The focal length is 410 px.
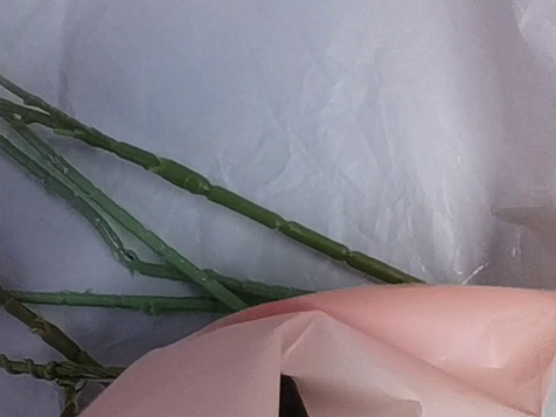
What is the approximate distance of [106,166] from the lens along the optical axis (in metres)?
0.151

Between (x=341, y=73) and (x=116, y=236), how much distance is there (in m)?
0.110

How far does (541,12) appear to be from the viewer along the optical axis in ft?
0.556

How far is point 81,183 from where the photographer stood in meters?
0.150

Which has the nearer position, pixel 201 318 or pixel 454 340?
pixel 454 340

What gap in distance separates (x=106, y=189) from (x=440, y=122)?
0.136m

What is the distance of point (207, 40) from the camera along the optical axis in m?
0.162

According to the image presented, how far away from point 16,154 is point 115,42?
0.214ft

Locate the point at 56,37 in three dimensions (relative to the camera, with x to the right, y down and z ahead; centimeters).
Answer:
(-10.3, -7.9, 16.2)

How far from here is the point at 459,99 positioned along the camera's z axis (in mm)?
160

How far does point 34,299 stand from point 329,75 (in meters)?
0.149

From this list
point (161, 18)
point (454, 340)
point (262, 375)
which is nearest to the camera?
point (262, 375)

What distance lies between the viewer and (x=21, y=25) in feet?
0.537

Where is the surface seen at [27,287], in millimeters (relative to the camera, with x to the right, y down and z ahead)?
(-100, 33, 143)

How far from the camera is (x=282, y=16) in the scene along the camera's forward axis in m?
0.164

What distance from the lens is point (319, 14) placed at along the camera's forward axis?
16.5 centimetres

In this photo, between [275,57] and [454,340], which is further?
[275,57]

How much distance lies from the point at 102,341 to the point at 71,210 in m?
0.052

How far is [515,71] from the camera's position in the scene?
0.163 m

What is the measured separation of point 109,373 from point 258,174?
93mm

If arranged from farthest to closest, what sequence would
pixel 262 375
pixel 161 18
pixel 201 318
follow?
pixel 161 18, pixel 201 318, pixel 262 375

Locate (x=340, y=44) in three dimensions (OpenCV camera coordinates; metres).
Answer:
(0.027, -0.068, 0.162)
